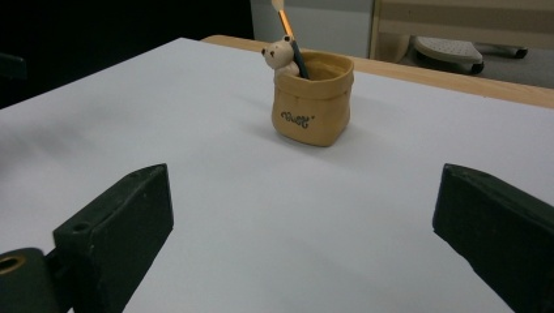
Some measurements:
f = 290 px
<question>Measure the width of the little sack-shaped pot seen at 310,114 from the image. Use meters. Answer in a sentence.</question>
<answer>The little sack-shaped pot seen at 310,114 measures 0.073 meters across.</answer>
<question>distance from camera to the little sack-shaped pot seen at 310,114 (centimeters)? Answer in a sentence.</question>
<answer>Seen from the camera, the little sack-shaped pot seen at 310,114 lies at a depth of 27.4 centimeters.</answer>
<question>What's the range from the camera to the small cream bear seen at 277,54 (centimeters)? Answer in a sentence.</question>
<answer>From where the picture was taken, the small cream bear seen at 277,54 is about 25.7 centimeters away.</answer>
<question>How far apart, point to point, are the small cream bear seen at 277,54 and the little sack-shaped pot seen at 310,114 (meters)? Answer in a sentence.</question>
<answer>From the small cream bear seen at 277,54 to the little sack-shaped pot seen at 310,114 it is 0.063 meters.</answer>
